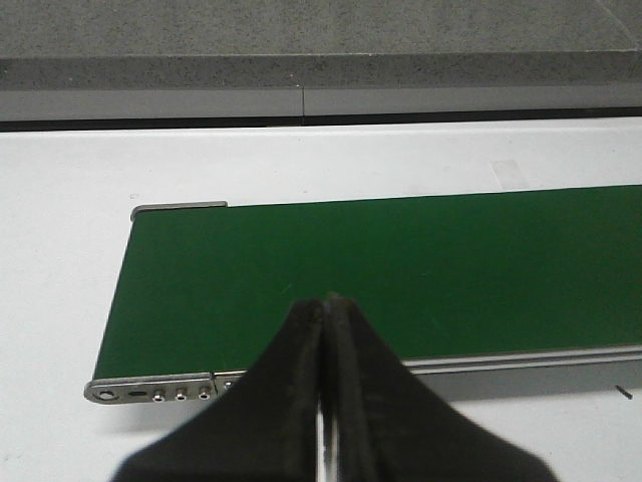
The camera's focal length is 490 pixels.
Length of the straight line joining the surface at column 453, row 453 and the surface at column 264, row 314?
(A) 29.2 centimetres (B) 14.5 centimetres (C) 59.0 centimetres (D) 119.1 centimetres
(A)
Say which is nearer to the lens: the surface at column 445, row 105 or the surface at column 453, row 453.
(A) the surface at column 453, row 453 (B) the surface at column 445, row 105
(A)
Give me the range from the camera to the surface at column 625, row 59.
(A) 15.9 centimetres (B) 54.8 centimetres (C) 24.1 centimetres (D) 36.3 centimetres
(B)
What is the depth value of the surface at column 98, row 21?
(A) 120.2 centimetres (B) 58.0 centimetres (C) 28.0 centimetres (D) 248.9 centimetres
(B)
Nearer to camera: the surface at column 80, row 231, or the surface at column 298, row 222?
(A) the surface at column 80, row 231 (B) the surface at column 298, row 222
(B)
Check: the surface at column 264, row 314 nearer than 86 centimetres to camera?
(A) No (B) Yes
(B)
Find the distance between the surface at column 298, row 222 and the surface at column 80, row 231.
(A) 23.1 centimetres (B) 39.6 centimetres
(A)
